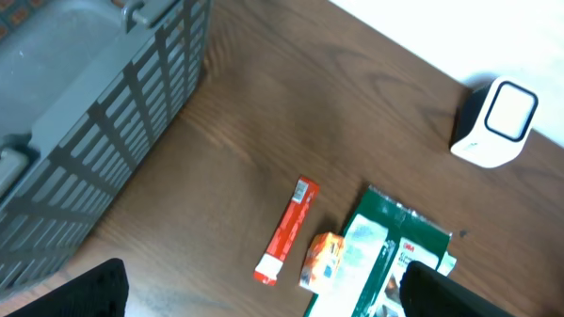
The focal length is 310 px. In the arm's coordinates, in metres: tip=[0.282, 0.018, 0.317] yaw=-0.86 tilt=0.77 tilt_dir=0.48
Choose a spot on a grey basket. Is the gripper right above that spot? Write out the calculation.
Grey basket: pixel (41, 197)
Going straight down, the gripper lands at: (212, 263)
Offset right in the picture ≈ -0.128 m
Offset up in the picture ≈ 0.044 m
Picture right, in the arm's axes = (cos(yaw), sin(yaw)) = (cos(-0.86), sin(-0.86)) = (0.652, -0.758)
Picture up, in the arm's axes = (-sin(yaw), cos(yaw)) = (0.758, 0.652)
Move = offset right * picture right + offset up * picture up = -0.128 * (0.652, -0.758) + 0.044 * (0.758, 0.652) = (-0.050, 0.126) m
New position = tip + move = (0.282, 0.018) + (-0.050, 0.126) = (0.232, 0.144) m
Length of the move = sqrt((-0.050)^2 + 0.126^2) = 0.136 m
Lined up (within 0.02 m)? 0.136 >= 0.02, so no
